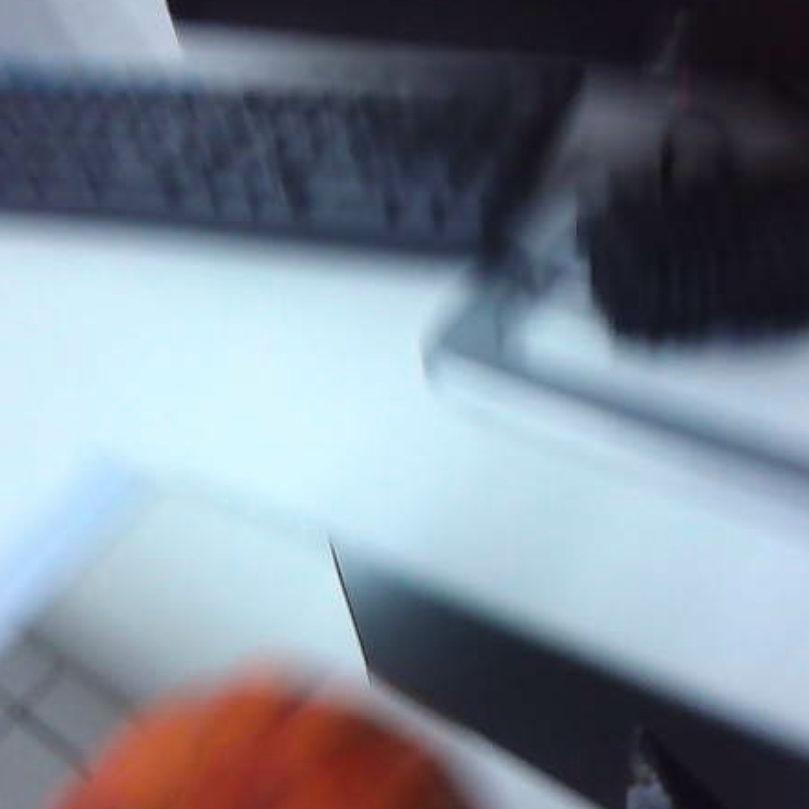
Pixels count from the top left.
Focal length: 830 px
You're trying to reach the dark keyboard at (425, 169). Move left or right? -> right
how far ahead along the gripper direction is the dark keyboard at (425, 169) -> 27.9 centimetres
